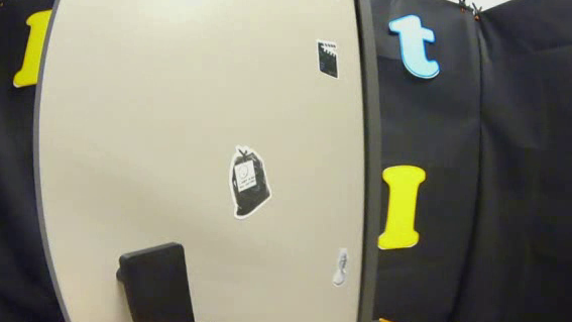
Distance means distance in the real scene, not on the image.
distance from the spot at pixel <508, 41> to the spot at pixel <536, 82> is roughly 23 centimeters
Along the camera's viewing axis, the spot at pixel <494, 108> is 106 centimeters out.
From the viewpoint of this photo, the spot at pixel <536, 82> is 87 centimeters away.
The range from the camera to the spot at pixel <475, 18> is 110 centimeters.
